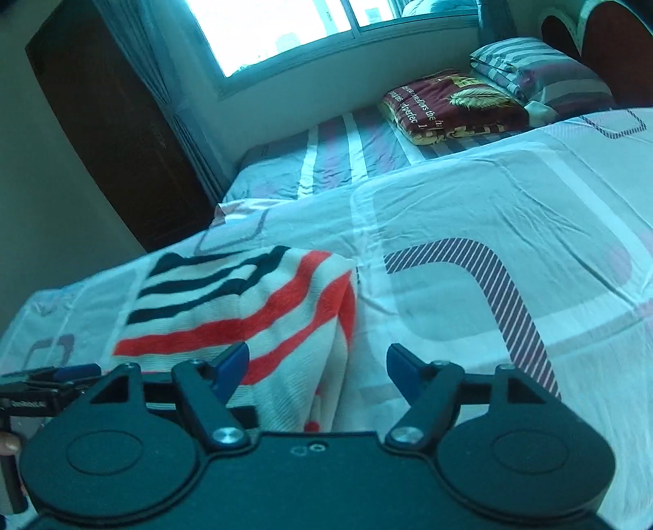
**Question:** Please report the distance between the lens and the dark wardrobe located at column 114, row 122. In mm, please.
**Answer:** 1460 mm

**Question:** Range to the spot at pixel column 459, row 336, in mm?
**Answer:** 177 mm

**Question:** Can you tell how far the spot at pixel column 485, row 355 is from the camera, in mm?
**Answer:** 161 mm

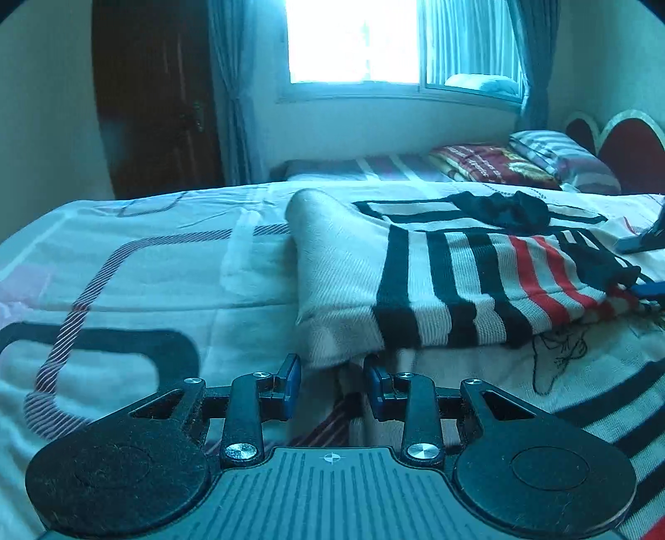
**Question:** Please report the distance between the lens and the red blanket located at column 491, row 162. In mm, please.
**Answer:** 1212 mm

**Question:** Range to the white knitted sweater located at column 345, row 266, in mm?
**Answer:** 173 mm

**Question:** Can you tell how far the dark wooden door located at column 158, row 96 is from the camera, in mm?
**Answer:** 1352 mm

